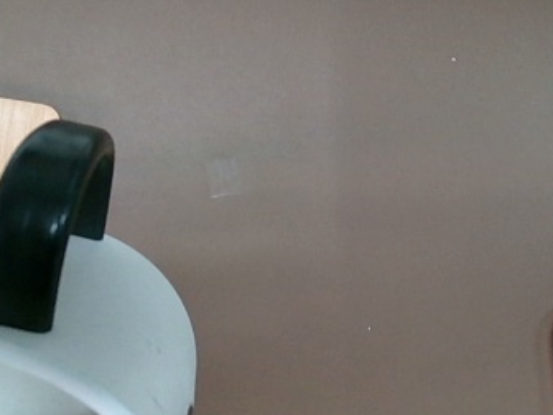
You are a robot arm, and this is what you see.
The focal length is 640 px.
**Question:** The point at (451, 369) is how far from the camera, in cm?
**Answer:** The depth is 54.7 cm.

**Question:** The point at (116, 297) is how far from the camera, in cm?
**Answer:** The depth is 15.3 cm.

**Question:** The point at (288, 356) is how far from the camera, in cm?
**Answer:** The depth is 50.9 cm.

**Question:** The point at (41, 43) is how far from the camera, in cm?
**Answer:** The depth is 45.2 cm.

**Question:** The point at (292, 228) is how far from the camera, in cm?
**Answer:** The depth is 50.7 cm.

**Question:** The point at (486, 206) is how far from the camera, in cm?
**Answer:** The depth is 55.2 cm.

